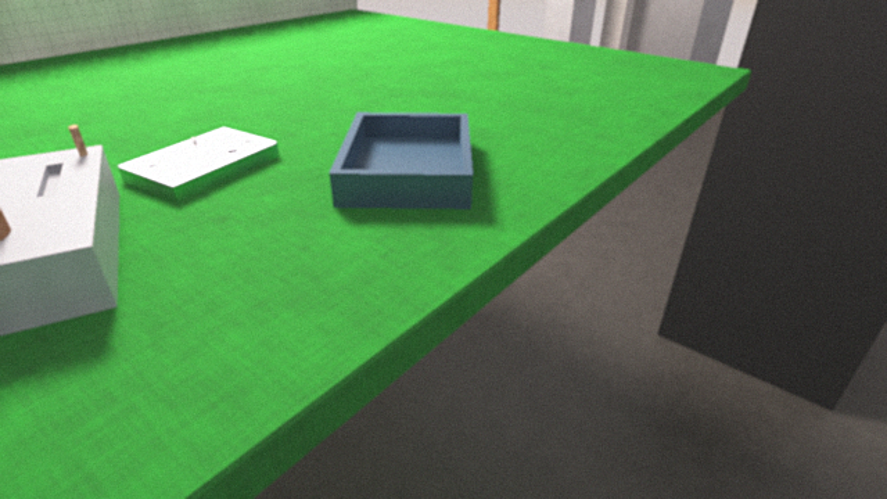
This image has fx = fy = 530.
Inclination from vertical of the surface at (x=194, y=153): 90°
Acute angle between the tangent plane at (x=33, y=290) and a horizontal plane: 90°
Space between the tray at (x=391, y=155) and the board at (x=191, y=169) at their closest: 0.070m
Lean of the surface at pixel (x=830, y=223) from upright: 0°
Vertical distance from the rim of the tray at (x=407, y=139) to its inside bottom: 0.022m
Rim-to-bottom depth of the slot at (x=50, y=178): 0.007m
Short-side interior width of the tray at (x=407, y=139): 0.095m
